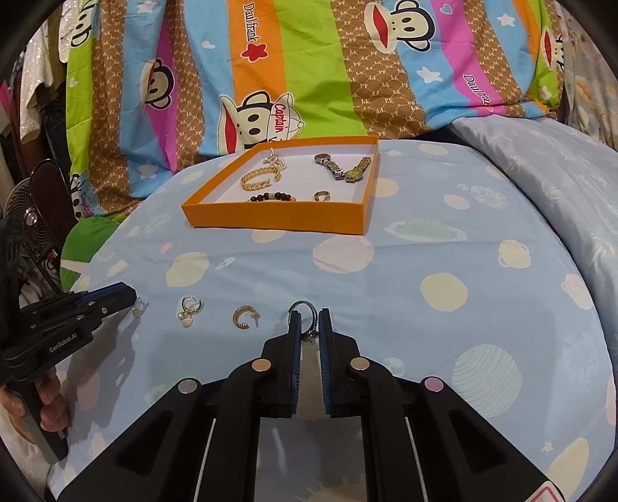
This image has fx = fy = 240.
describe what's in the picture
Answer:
A black gripper holds a small hoop-shaped piece over a light blue patterned sheet, with earrings laid out to the left, an open orange box of jewelry behind, a colorful monkey-print cloth in the background, and a hand holding another black gripper at the left.
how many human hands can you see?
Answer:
One hand is visible, at the left edge.
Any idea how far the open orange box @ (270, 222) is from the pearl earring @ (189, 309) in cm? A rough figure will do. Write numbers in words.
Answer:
Eleven centimetres.
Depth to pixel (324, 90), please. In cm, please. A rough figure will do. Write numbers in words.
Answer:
Forty-five centimetres.
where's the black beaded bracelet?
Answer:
It's in the open orange box, near the front side.
